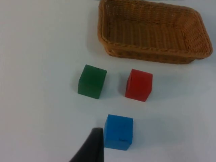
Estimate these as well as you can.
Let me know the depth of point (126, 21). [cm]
61.7 cm
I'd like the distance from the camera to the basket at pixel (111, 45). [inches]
18.9 in
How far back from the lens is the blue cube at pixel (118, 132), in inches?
14.9 in
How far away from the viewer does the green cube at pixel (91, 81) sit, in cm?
43.2 cm
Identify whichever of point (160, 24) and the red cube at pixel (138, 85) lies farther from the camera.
point (160, 24)
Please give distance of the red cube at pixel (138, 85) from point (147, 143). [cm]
12.4 cm
